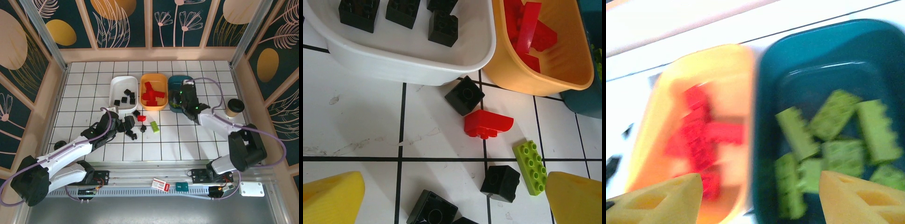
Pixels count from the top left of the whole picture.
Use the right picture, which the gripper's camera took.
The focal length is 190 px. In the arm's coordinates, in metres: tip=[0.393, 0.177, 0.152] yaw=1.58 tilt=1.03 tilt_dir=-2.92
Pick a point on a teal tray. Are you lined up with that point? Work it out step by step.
Teal tray: pixel (816, 51)
Where the gripper would land if lowered straight down: (795, 201)
Gap right in the picture ≈ 0.052 m
Gap up in the picture ≈ 0.182 m
Picture right, in the arm's axes = (cos(yaw), sin(yaw)) = (cos(1.58), sin(1.58)) = (-0.009, 1.000)
Picture up, in the arm's axes = (-sin(yaw), cos(yaw)) = (-1.000, -0.009)
Move = gap right · picture right + gap up · picture up = 0.052 · (-0.009, 1.000) + 0.182 · (-1.000, -0.009) = (-0.182, 0.050) m
New position = tip + move = (0.393, 0.177) + (-0.182, 0.050) = (0.211, 0.227) m
Length of the move = √((-0.182)² + 0.050²) = 0.189 m
Lined up (within 0.02 m)? 0.189 ≥ 0.02, so no
